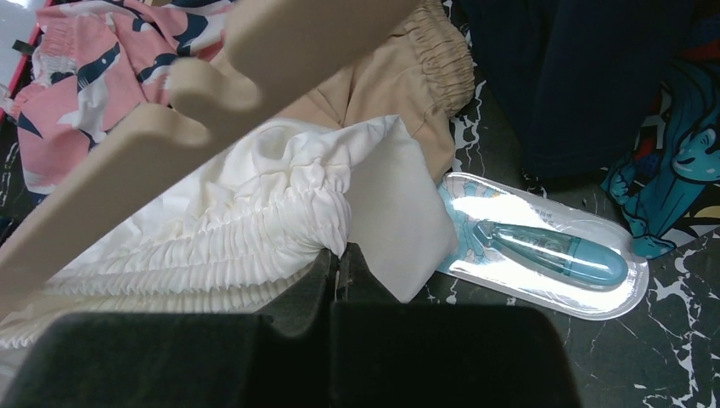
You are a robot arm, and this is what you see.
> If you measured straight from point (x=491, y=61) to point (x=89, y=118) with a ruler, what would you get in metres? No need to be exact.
0.38 metres
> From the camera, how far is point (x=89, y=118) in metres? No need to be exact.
0.36 metres
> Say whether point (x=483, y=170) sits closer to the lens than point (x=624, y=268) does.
no
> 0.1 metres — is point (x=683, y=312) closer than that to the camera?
no
